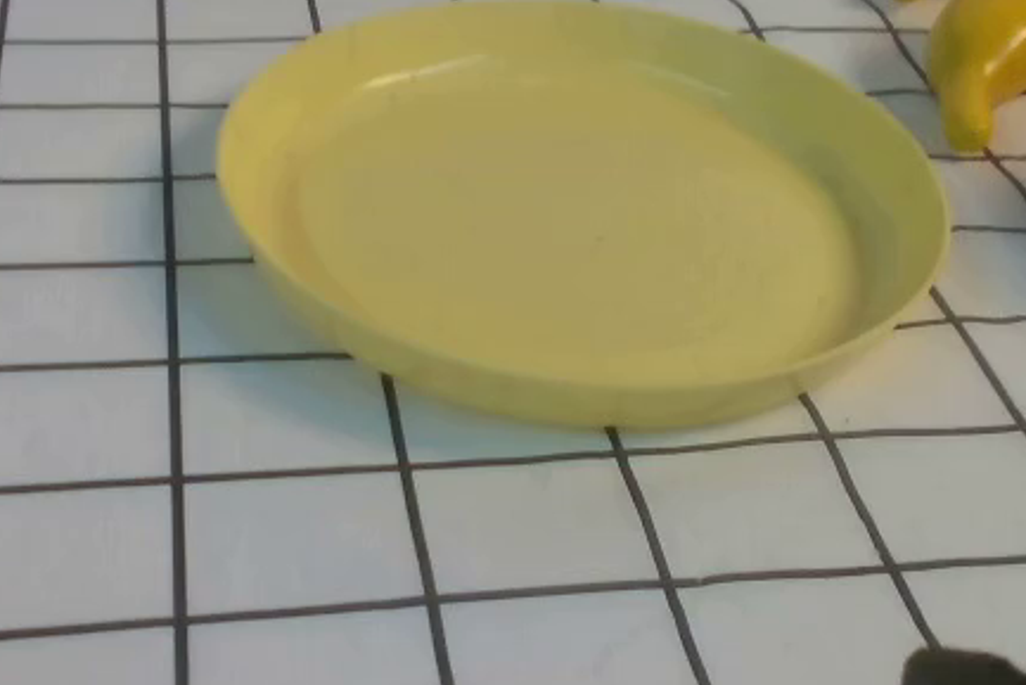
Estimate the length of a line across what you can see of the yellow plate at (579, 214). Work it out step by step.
Physical size ≈ 17.7 cm
Opposite edges: (218, 173), (941, 254)
Size in the image = √((941 − 218)² + (254 − 173)²) = 728 px
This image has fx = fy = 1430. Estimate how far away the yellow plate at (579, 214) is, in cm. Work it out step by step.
Distance = focal length × physical size ÷ size in the image = 1430 × 17.7 ÷ 728 = 34.8 cm
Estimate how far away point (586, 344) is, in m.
0.338
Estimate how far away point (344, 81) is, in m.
0.412
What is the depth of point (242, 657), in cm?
26.3
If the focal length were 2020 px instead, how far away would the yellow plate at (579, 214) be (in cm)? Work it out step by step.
Distance = focal length × physical size ÷ size in the image = 2020 × 17.7 ÷ 728 = 49.1 cm
